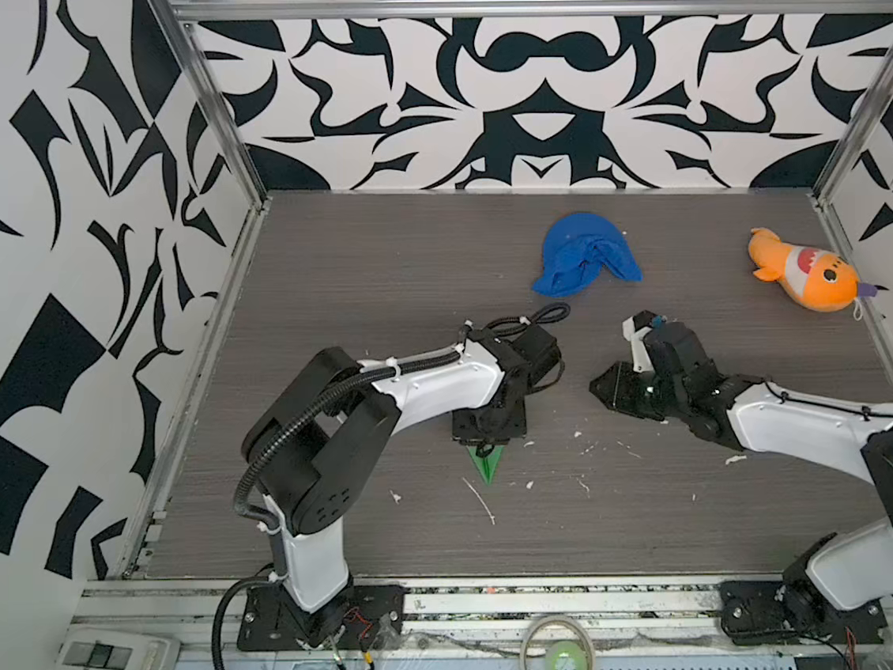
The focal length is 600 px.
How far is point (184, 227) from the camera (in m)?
1.028
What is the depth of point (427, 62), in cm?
106.1
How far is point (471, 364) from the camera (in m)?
0.627
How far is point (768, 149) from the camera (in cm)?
121.2
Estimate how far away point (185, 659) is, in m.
0.733
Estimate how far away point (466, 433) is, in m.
0.812
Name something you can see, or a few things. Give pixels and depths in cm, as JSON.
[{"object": "orange fish plush toy", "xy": [820, 279], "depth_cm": 100.1}, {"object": "aluminium front rail", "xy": [117, 619], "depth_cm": 76.4}, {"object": "black base cable", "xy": [219, 608], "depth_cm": 70.0}, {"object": "blue crumpled cloth", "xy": [577, 245], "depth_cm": 107.1}]
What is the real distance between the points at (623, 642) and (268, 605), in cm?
44.8
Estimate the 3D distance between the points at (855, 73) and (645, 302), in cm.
55.7
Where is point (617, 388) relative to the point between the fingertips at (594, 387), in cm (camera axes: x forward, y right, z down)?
-10.5, 1.7, -2.1
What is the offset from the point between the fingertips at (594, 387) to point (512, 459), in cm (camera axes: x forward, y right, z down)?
-2.6, -12.5, 10.1
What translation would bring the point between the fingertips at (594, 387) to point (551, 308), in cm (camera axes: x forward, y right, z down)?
-10.0, -7.2, -13.0
